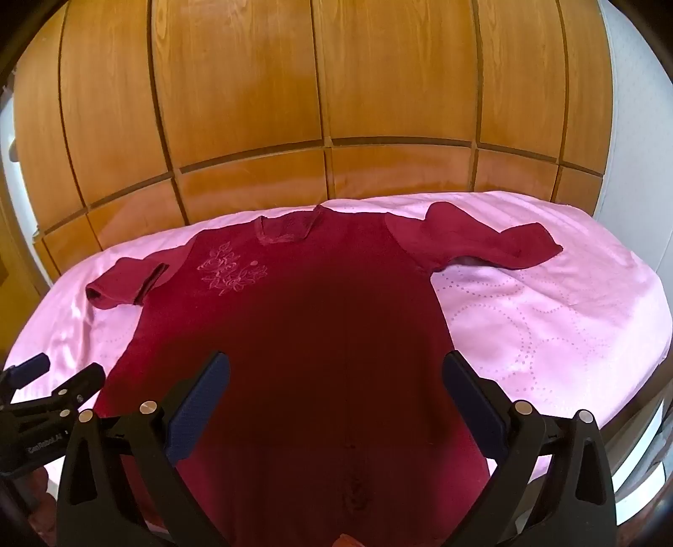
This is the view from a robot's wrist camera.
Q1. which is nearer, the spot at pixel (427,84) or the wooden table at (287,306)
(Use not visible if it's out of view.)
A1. not visible

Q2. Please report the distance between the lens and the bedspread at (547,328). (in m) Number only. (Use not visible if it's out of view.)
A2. 0.234

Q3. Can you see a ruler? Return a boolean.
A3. false

